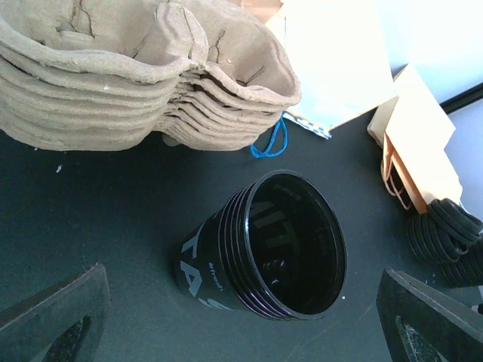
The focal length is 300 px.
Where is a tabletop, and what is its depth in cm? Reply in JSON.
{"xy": [90, 204], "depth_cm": 22.0}
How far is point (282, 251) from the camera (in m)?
0.23
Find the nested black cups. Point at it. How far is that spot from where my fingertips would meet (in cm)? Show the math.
Where the fingertips would meet: pixel (244, 284), depth ≈ 9.6 cm
Nested black cups: pixel (264, 249), depth ≈ 24.3 cm
Forward = object depth − fingertip depth = 24.3 − 9.6 = 14.7 cm
Right of the fingertips ≈ 1.7 cm
Down from the fingertips ≈ 2.1 cm
Total distance = √(forward² + right² + down²) = √(14.7² + 1.7² + 2.1²) = 14.9 cm
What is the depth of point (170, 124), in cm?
21.8
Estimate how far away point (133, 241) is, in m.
0.23
